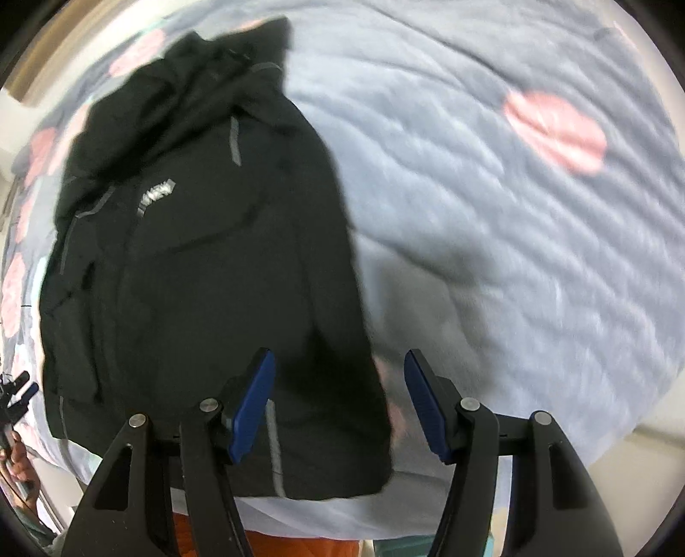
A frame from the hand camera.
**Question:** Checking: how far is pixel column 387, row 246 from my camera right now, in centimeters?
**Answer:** 19.2 cm

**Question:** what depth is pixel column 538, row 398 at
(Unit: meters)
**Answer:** 0.151 m

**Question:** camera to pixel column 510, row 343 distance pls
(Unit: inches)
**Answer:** 6.5 in

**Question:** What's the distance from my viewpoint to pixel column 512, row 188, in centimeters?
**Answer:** 18.5 cm

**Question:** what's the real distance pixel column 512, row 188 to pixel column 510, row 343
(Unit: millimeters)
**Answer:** 132 mm

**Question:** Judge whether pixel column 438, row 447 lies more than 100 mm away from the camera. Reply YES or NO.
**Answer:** NO

